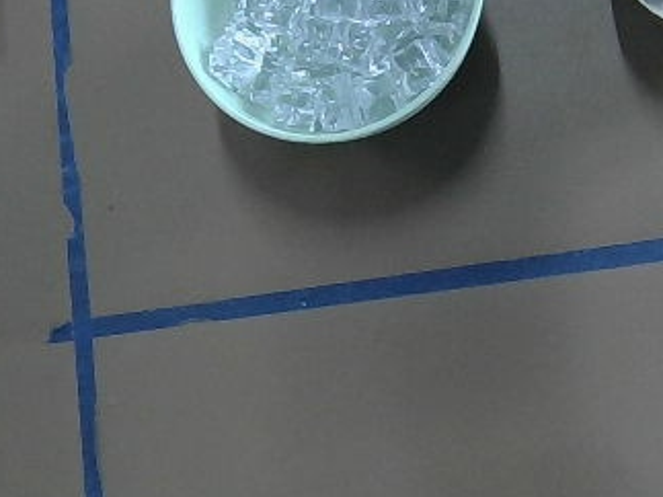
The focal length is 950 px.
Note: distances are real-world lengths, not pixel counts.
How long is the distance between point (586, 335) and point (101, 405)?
0.23 meters

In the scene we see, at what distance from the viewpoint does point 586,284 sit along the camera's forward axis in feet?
1.33

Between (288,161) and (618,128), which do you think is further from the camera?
(288,161)

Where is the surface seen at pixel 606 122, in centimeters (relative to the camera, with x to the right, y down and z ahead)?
(12.1, -5.6, 40.9)

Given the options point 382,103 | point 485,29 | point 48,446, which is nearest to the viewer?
point 382,103

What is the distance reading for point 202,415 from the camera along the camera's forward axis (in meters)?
0.45

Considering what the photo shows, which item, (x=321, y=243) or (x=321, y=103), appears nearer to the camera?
(x=321, y=103)

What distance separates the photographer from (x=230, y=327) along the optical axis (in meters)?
0.45

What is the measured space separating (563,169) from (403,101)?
3.16 inches

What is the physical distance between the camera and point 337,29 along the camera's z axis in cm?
40.8

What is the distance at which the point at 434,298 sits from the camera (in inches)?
16.72

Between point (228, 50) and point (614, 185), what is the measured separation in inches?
7.00

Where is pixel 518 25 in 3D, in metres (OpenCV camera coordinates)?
(0.085, -0.101, 0.424)

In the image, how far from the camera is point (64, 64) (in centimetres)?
48.8

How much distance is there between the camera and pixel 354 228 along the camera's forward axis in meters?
0.44

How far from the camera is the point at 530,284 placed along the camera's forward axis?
413 millimetres

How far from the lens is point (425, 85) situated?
0.39m

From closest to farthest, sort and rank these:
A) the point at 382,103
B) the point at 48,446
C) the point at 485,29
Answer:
the point at 382,103 → the point at 485,29 → the point at 48,446

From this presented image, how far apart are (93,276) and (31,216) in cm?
4.6

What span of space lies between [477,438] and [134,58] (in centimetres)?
24.8

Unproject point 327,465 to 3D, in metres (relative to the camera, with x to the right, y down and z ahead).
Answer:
(-0.002, 0.098, 0.432)

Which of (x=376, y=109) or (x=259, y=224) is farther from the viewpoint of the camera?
(x=259, y=224)

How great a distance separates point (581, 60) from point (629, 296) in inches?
4.20
